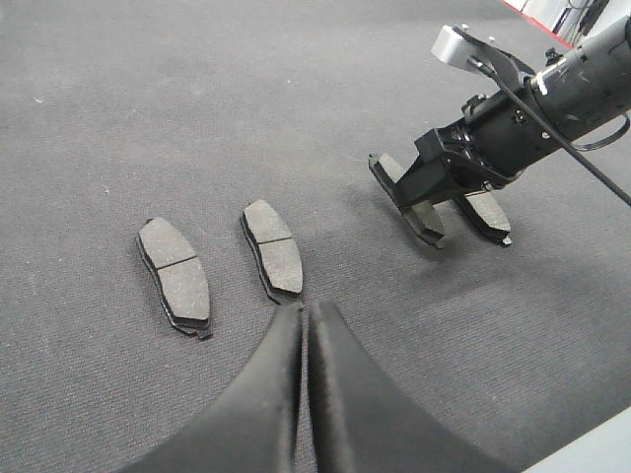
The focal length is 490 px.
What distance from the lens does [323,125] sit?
0.560 meters

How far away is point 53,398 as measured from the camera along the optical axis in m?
0.296

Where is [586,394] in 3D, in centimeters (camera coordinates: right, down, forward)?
(22.2, 14.2, 38.6)

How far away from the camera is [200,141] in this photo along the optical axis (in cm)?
49.2

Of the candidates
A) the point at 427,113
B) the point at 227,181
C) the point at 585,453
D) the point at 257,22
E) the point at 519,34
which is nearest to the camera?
the point at 585,453

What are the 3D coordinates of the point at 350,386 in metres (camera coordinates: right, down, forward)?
(0.008, 0.029, 0.083)

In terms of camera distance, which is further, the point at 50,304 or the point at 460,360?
the point at 460,360

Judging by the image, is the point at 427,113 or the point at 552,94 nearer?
the point at 552,94

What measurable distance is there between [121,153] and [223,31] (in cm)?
29.2

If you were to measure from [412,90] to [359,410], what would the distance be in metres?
0.638

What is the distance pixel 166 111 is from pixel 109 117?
5.6cm

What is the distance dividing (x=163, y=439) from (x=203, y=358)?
5.6cm

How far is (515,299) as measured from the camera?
43.7cm

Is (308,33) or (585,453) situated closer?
(585,453)

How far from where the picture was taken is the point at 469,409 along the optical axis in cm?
35.4

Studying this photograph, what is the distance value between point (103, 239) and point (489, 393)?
0.318 metres

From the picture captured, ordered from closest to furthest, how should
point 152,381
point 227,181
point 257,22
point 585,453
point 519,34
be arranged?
1. point 152,381
2. point 585,453
3. point 227,181
4. point 257,22
5. point 519,34

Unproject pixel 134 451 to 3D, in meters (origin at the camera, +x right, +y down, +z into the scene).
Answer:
(-0.099, 0.138, 0.286)

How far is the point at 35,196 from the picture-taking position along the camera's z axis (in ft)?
1.307

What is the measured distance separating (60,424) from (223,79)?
41.3 cm

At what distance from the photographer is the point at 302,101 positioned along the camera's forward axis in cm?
58.6

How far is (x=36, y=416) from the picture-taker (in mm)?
287

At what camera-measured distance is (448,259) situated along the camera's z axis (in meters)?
0.452
